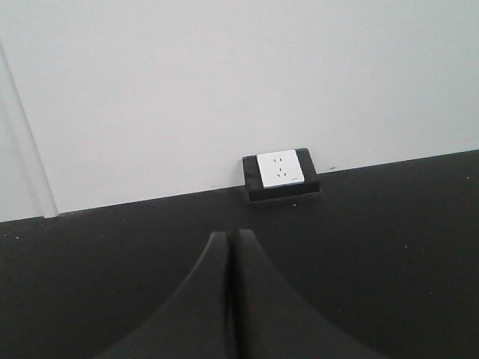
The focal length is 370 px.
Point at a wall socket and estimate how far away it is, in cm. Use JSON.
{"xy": [280, 167], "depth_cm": 76.8}
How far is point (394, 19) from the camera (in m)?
0.725
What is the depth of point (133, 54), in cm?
70.5
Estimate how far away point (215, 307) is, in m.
0.073
